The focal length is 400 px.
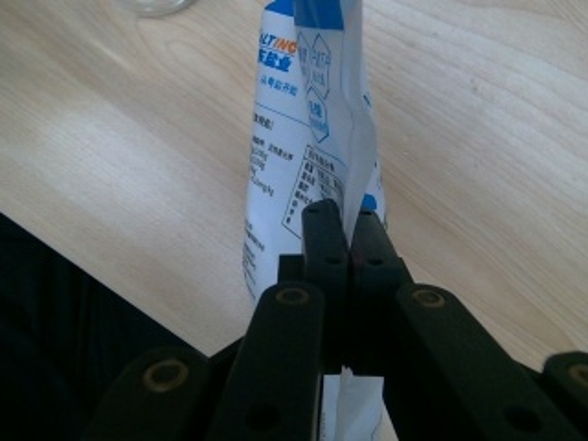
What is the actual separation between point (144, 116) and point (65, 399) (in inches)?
8.16

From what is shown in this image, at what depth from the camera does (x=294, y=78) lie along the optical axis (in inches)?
4.79

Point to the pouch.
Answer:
(305, 138)

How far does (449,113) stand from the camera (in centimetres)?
21.4

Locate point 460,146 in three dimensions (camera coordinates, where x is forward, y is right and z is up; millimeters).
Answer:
(216, 91, 41)

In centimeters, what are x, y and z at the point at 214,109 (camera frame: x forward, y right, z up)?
(22.4, -4.4, 6.2)

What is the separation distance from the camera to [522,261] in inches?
8.71

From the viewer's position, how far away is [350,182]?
9.9cm

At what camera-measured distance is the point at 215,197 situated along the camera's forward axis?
0.753 ft

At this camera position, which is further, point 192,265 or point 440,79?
point 192,265

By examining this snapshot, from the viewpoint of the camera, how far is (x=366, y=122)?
0.093m

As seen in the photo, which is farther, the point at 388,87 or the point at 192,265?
the point at 192,265

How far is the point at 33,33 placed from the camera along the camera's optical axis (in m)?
0.226

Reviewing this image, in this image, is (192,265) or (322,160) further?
(192,265)

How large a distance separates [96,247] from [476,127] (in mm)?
228

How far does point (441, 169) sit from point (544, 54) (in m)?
0.080

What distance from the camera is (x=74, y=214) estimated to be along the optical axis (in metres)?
0.237
